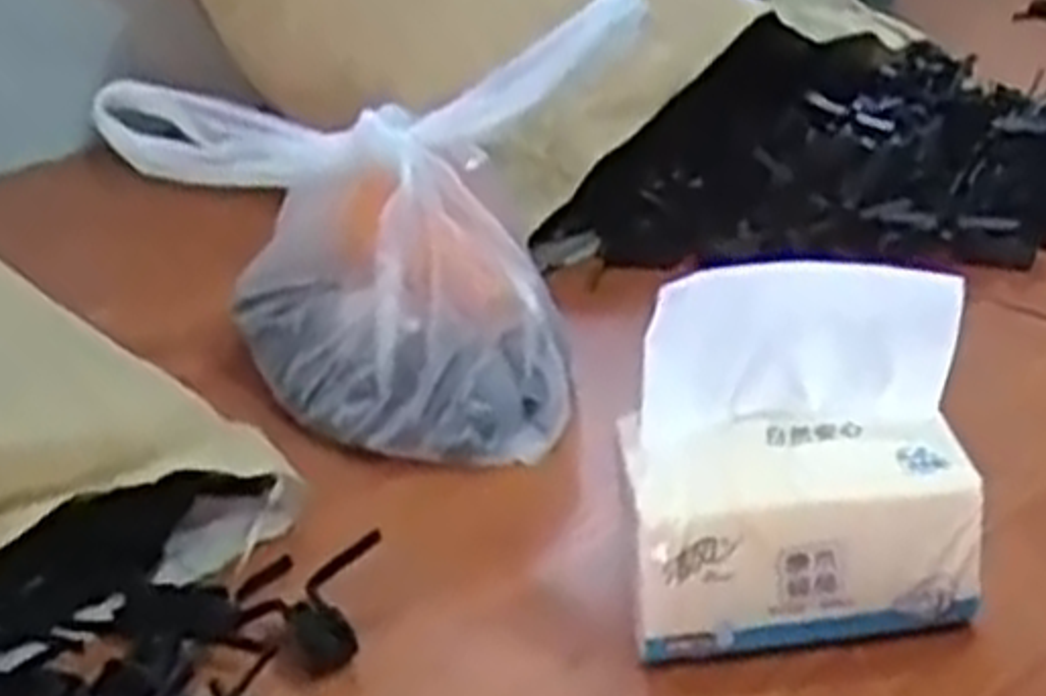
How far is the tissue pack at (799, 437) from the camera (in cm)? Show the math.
Edge pixels: (799, 262), (799, 646)
Real size ≈ 15.2 cm
Apparent size = 646 - 262 = 384 px
Focal length ≈ 1490 px
Distance from the camera = focal length × real size / apparent size = 1490 × 15.2 / 384 = 59.0 cm
